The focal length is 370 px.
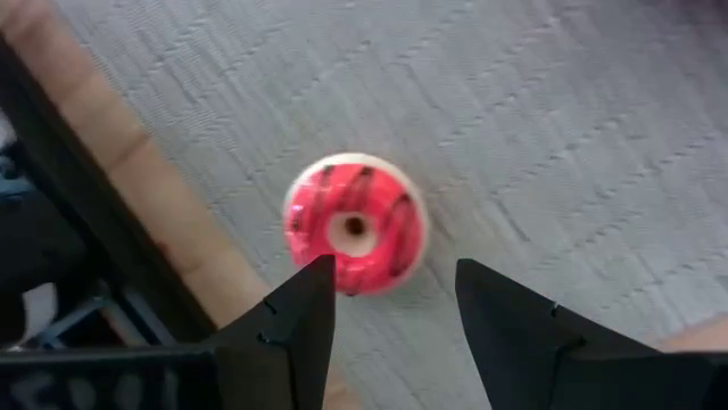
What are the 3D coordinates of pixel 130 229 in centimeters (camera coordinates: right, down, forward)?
(-10.0, 0.9, 15.5)

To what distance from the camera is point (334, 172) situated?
0.398 feet

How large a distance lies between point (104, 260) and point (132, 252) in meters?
0.010

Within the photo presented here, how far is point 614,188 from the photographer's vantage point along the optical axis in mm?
123

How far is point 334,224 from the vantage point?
12.6cm

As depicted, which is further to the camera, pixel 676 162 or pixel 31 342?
pixel 31 342

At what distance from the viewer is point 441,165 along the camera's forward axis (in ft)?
0.425

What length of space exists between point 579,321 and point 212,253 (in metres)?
0.139

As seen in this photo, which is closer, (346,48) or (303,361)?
(303,361)

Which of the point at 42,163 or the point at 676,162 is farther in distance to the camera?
the point at 42,163

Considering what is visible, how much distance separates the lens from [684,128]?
0.113m

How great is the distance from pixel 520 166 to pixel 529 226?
22 millimetres

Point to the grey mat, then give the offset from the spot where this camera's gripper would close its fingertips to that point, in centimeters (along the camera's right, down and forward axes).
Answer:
[546, 137], offset (4.9, -4.3, 1.1)

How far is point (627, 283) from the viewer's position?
0.434 ft

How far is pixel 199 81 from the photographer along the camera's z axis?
134 millimetres

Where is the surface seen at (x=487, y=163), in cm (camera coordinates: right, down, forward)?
(4.1, -1.6, 12.7)

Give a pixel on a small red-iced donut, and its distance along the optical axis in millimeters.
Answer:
[355, 223], 128 millimeters

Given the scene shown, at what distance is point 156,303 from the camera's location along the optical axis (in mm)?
156

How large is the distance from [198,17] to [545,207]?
138mm
